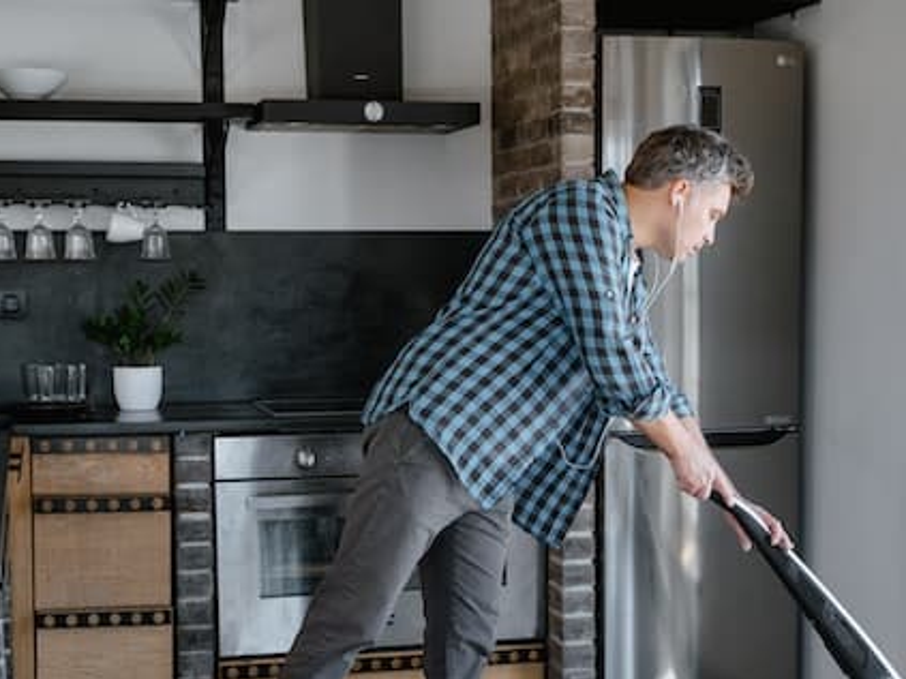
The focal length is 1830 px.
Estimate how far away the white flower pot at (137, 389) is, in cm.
471.5
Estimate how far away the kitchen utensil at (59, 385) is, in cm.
474.6
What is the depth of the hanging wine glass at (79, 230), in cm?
468.4
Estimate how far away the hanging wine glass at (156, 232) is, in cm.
473.0
